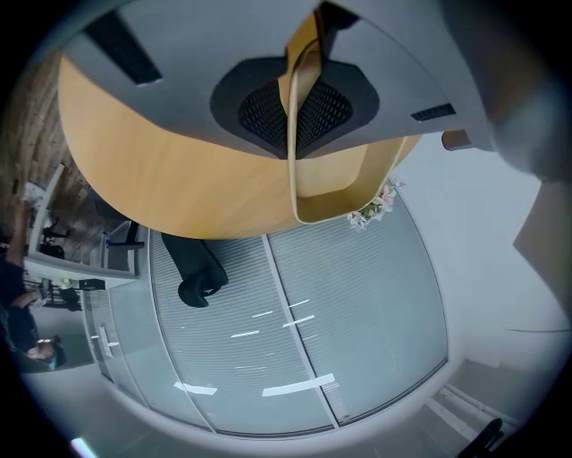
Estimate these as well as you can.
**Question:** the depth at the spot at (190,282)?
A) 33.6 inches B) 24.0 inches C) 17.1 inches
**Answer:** B

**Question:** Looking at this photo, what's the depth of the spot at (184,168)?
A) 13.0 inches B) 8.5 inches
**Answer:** B

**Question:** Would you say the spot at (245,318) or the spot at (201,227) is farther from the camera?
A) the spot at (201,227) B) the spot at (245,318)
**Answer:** B

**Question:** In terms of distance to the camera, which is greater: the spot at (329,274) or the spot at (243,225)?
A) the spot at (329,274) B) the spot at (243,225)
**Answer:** A

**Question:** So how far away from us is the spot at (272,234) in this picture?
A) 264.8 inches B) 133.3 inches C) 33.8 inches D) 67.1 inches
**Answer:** C

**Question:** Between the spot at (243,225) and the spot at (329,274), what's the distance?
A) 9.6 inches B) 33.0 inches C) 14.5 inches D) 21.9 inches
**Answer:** D

